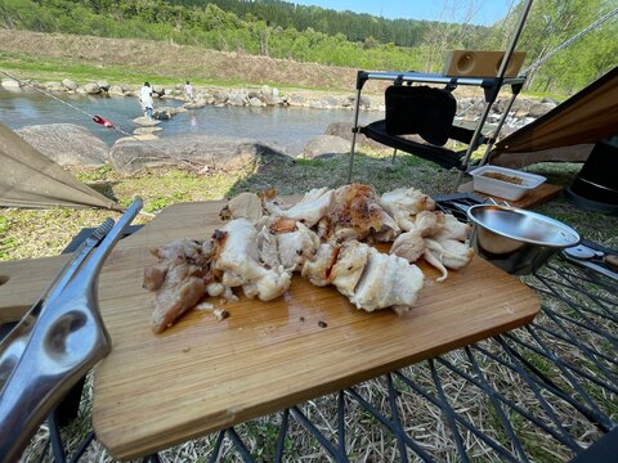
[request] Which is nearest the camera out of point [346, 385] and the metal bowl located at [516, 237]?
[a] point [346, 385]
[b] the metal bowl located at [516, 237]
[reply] [a] point [346, 385]
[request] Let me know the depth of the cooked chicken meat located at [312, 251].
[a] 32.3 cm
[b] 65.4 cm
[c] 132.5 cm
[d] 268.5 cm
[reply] [a] 32.3 cm
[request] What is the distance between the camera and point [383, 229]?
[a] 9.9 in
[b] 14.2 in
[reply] [b] 14.2 in
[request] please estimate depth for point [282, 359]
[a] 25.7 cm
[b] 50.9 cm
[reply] [a] 25.7 cm
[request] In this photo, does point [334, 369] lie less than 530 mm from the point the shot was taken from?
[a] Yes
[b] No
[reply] [a] Yes
